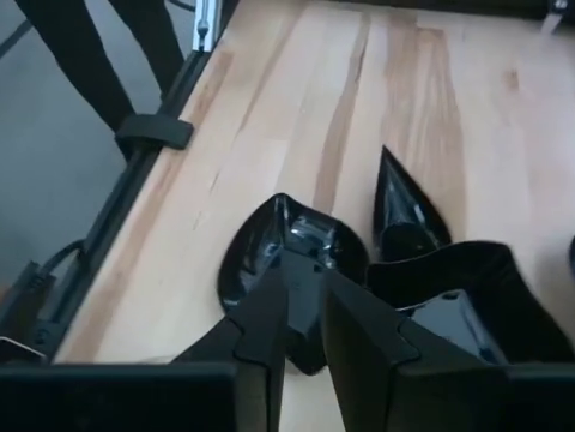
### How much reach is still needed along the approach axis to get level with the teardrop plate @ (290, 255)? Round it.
The teardrop plate @ (290, 255): 12 cm.

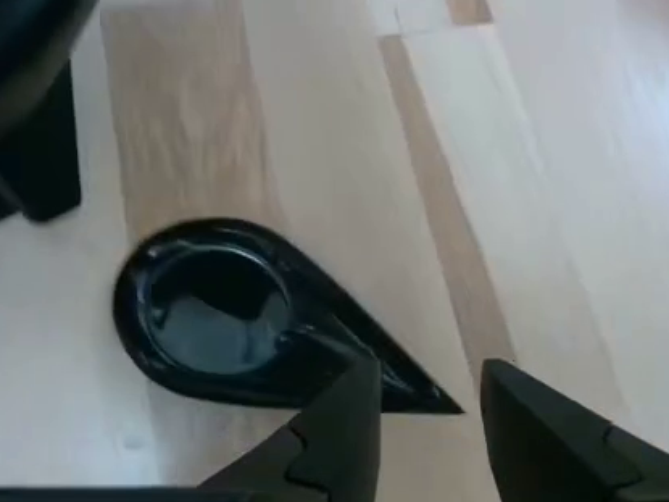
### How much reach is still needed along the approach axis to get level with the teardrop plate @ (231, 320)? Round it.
The teardrop plate @ (231, 320): 3 cm.

